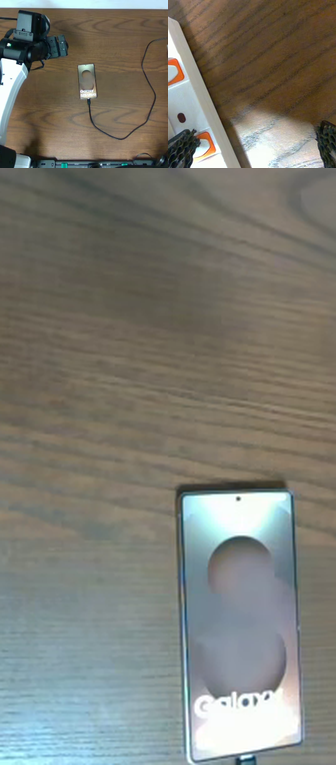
[request] How far off is the orange switch at (203, 142) from the hand's fingertips?
[reply] 3.3 cm
